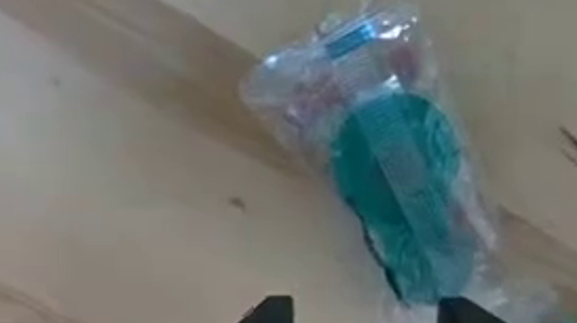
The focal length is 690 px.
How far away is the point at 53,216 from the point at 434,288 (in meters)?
0.08

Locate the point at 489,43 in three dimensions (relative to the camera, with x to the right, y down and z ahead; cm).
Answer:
(4.0, -2.3, 13.6)

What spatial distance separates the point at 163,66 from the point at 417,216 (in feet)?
0.19

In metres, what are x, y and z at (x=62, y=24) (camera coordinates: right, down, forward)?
(-0.045, -0.027, 0.143)

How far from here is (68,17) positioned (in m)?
0.14

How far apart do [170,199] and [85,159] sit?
20mm

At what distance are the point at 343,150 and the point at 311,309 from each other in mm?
37

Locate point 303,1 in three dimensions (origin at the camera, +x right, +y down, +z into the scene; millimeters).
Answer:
(3, -31, 138)

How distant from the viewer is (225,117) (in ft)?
0.47

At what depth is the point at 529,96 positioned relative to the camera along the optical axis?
13.7 centimetres

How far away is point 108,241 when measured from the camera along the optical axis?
0.15 meters

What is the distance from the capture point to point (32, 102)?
146mm

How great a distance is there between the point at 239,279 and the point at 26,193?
0.162 ft

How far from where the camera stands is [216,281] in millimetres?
151

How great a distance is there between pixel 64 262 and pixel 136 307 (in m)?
0.02

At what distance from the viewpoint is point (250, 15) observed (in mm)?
139

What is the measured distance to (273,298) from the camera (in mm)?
102

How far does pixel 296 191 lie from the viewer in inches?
5.71
